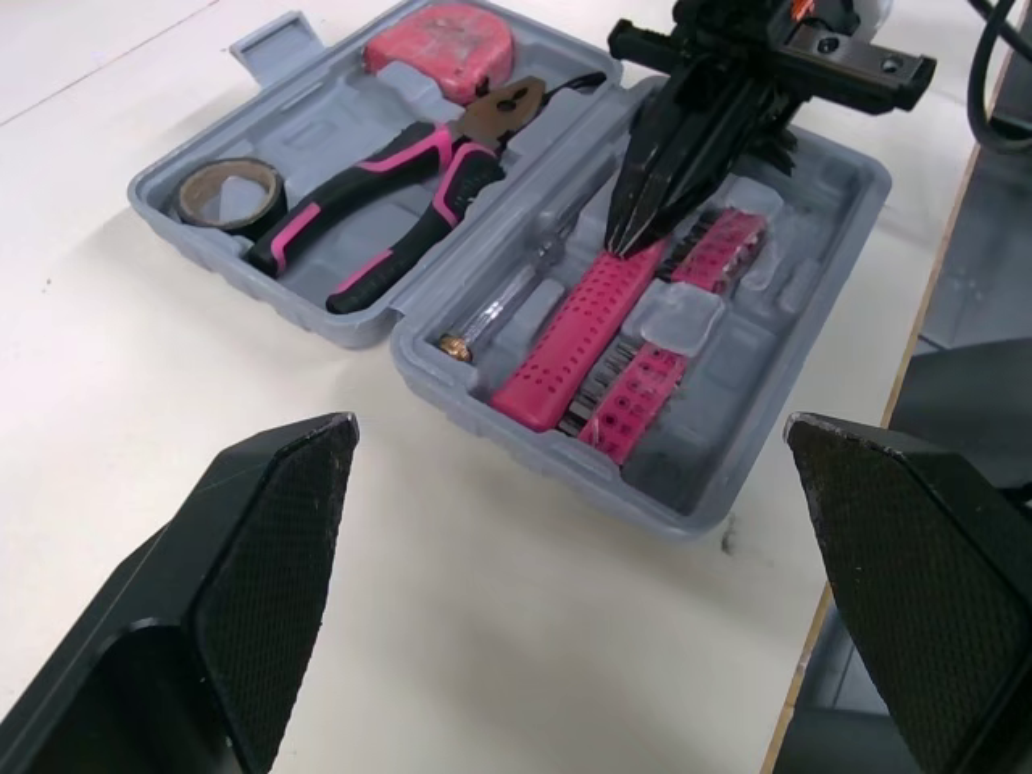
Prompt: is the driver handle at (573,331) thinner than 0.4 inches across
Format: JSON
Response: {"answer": false}

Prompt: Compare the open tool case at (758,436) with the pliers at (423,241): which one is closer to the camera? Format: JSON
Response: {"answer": "open tool case"}

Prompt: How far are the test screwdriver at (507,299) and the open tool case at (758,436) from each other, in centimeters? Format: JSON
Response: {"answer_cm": 9.8}

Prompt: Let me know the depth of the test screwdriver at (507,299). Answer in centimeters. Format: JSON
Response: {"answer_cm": 23.2}

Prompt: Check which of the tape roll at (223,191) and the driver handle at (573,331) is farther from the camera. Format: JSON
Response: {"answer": "tape roll"}

